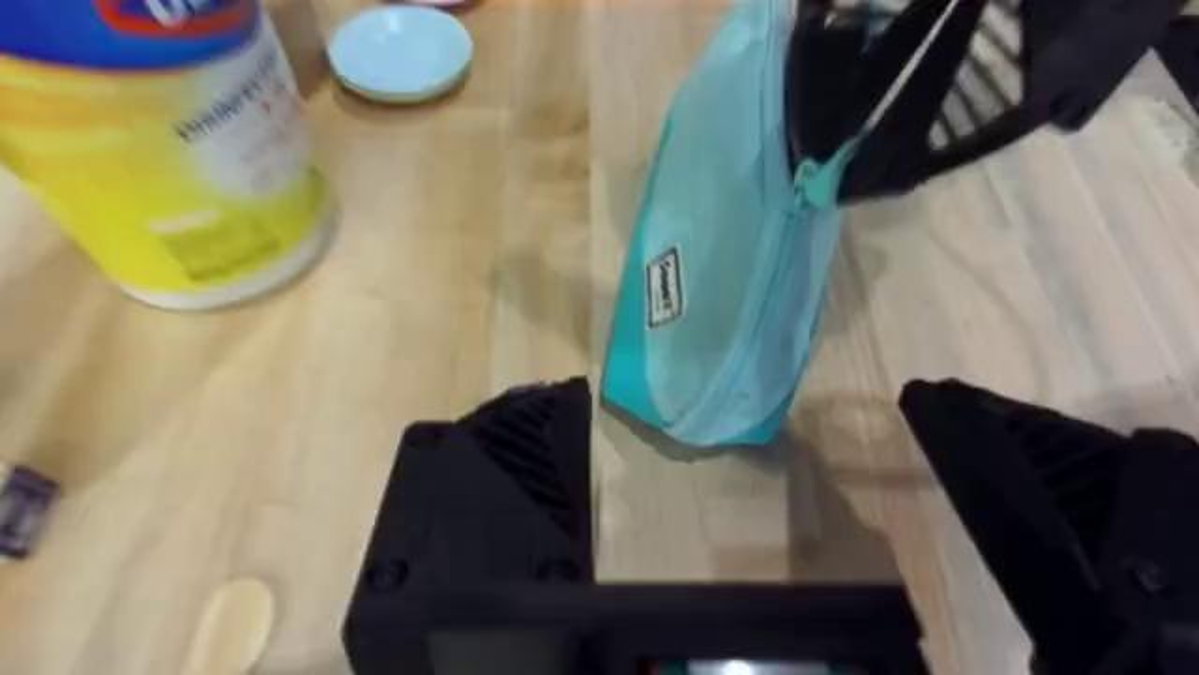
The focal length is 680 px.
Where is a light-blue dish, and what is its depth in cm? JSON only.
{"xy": [399, 53], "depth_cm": 39.4}
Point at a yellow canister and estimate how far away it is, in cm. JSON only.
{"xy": [152, 152], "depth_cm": 23.3}
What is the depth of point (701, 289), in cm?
26.2
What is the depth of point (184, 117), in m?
0.230
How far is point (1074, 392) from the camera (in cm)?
31.6
